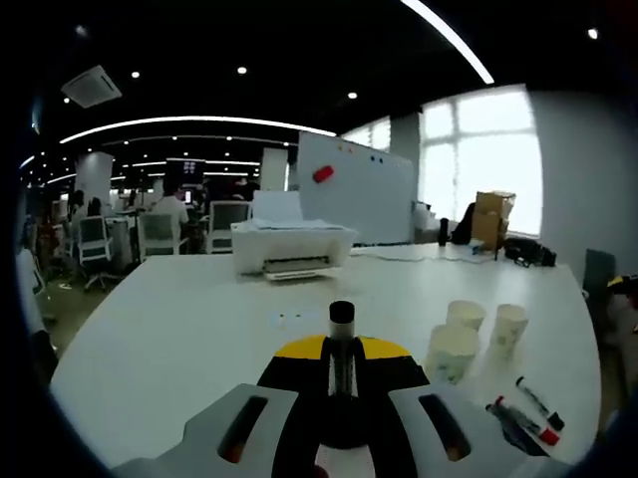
Does the gap between the lens and pixel (272, 244) exceed 120 cm? no
Check whether pixel (496, 227) lies at a greater depth than pixel (468, 272). yes
Compute the depth of pixel (249, 256) in camera coordinates. [cm] Leave out the unit. 60.0
